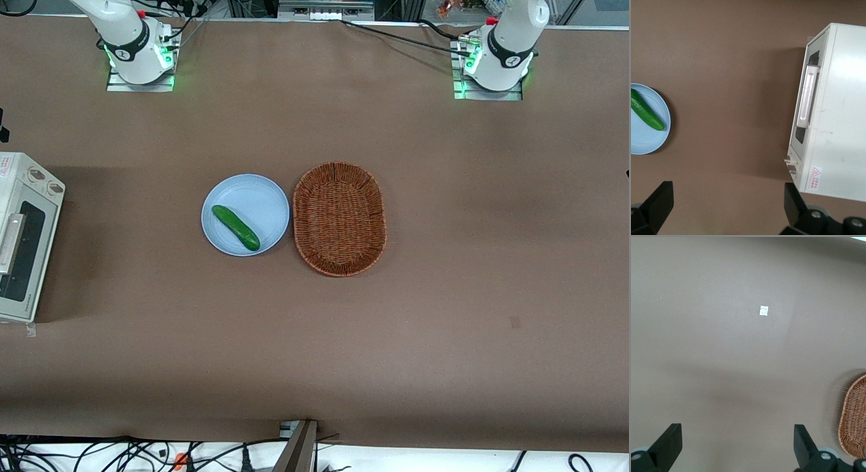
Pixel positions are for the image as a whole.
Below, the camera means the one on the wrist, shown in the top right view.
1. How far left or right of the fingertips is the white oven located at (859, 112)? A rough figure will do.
0.24 m right
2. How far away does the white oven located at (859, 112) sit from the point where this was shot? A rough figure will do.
about 0.38 m
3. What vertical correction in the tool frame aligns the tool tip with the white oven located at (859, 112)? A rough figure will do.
0.04 m up
